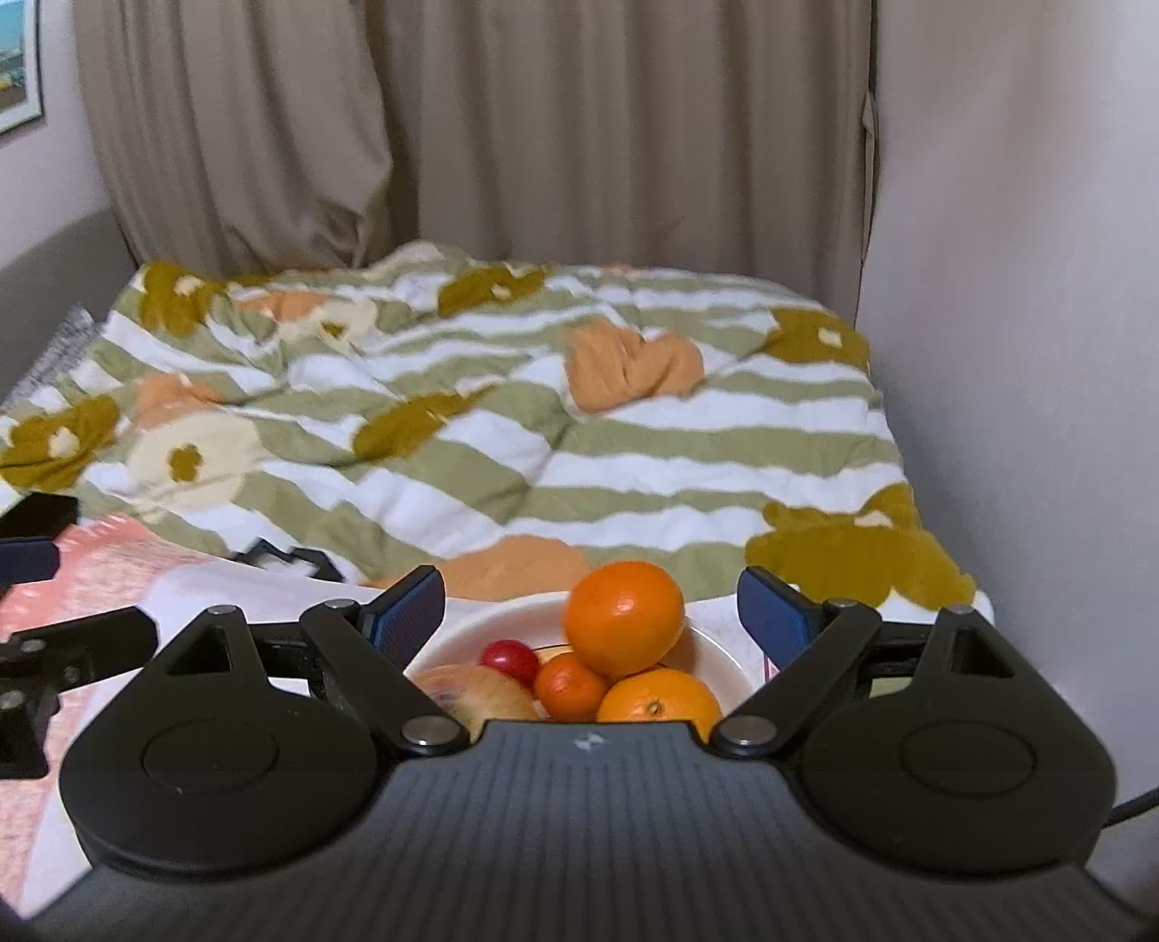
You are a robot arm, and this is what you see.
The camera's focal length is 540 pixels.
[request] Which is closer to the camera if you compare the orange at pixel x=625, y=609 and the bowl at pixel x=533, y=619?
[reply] the orange
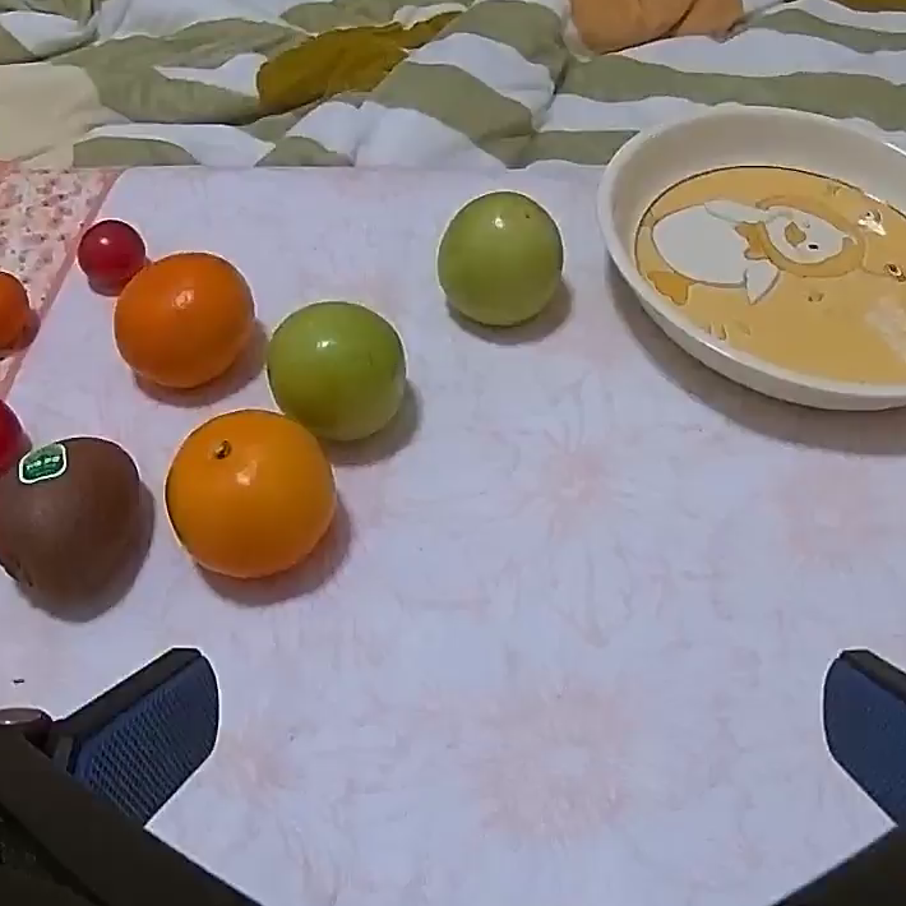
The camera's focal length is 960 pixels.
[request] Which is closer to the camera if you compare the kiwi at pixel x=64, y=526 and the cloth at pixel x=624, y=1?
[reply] the kiwi
